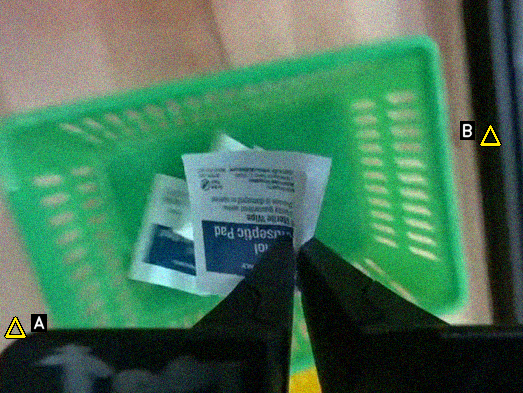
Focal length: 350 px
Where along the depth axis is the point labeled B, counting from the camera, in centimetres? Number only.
19.5
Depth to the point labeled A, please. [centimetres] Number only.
16.7
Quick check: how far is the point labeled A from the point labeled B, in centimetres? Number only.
26.4
